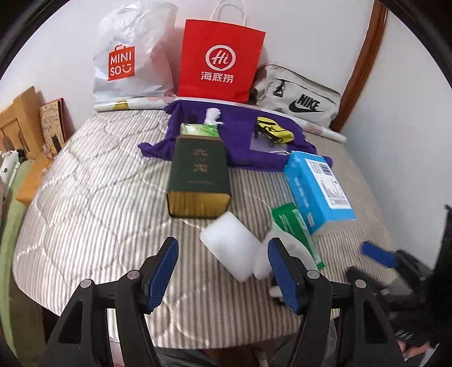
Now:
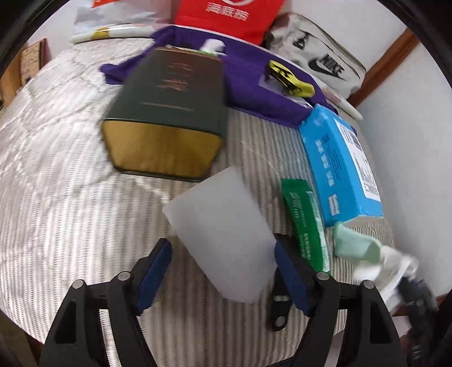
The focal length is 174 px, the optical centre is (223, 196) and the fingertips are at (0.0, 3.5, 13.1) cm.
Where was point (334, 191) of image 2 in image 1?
[309, 210]
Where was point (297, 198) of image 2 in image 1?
[285, 218]
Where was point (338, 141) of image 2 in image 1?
[307, 175]
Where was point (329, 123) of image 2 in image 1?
[300, 164]
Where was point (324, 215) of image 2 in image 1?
[307, 225]
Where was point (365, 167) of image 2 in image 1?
[333, 187]
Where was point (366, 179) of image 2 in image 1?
[333, 196]
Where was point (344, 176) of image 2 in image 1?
[313, 199]
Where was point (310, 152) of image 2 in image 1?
[292, 186]
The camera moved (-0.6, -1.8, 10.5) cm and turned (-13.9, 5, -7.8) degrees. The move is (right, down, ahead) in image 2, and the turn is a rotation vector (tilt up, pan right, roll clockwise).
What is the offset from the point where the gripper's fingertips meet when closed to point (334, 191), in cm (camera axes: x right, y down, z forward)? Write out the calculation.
Match in image 1: (309, 210)
Lens distortion: too large to triangulate
Estimated depth ~ 16.5 cm
Right of the camera ~ 12.4 cm
Down from the camera ~ -0.5 cm
From the fingertips = (right, down, depth) - fingertips = (12.4, -0.5, 16.5) - (0.0, 3.5, 13.1) = (12.4, -4.0, 3.4) cm
Is that point where the fingertips would close? no
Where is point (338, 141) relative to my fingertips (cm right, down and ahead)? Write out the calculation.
Match in image 1: (307, 175)
Lens distortion: too large to triangulate
Estimated depth ~ 16.2 cm
Right of the camera ~ 13.3 cm
Down from the camera ~ -6.4 cm
From the fingertips = (right, down, depth) - fingertips = (13.3, -6.4, 16.2) - (0.0, 3.5, 13.1) = (13.3, -9.9, 3.1) cm
Is that point where the fingertips would close? no
